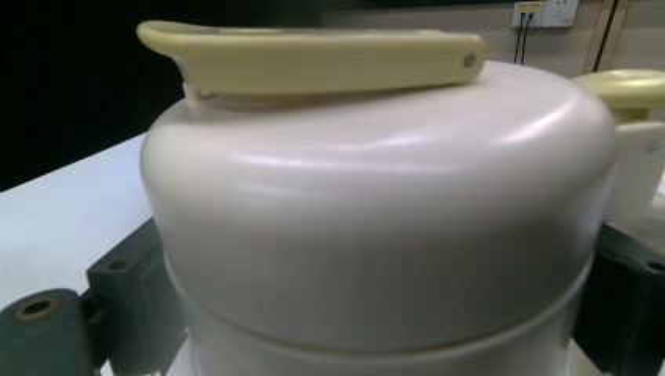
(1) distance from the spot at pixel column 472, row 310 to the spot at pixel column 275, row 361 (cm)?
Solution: It's about 3.1cm.
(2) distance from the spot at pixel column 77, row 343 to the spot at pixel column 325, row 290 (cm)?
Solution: It's about 4.0cm.
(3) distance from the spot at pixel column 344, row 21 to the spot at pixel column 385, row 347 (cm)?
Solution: It's about 139.0cm.
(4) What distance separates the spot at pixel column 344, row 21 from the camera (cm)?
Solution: 127.8cm.
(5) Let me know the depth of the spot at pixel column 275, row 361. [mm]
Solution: 54mm or so.
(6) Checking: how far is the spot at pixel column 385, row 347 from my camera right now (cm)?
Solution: Roughly 4.9cm from the viewpoint.
